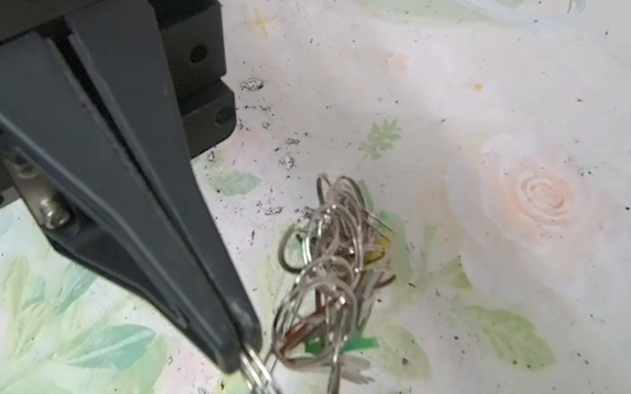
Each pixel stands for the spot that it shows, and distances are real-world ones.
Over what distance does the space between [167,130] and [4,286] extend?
0.29m

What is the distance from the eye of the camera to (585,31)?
1.355 ft

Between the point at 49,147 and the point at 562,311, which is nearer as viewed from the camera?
the point at 49,147

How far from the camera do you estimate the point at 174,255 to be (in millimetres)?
104

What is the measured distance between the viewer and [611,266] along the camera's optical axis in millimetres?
341

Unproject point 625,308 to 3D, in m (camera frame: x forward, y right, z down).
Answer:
(0.331, 0.181, 0.060)

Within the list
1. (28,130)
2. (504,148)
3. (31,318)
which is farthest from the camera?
(504,148)

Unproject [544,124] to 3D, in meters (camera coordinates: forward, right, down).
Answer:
(0.380, 0.160, -0.049)

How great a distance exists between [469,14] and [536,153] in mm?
124

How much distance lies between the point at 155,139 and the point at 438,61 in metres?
0.33

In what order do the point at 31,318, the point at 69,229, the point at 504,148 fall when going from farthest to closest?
the point at 504,148 > the point at 31,318 > the point at 69,229

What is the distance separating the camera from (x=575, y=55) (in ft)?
1.33

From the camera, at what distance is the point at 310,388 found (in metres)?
0.31

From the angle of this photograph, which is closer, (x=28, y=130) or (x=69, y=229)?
(x=28, y=130)

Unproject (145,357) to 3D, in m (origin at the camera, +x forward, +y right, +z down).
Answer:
(0.317, -0.105, 0.091)

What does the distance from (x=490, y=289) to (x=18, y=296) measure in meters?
0.30

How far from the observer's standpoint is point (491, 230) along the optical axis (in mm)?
349

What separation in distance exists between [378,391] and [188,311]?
23.2cm

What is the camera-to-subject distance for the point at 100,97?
113 mm

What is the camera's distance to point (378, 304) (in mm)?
331

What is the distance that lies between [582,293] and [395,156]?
0.14 m

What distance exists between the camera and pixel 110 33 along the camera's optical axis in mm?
114

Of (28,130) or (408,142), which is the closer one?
(28,130)
